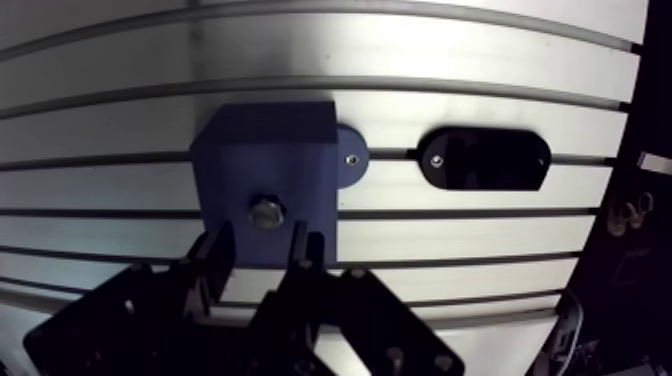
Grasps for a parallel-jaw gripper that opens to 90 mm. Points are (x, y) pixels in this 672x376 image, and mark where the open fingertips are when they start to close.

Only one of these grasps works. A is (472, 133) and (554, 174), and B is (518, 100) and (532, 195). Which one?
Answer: B

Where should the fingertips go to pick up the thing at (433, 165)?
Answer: [[505, 110], [509, 193]]

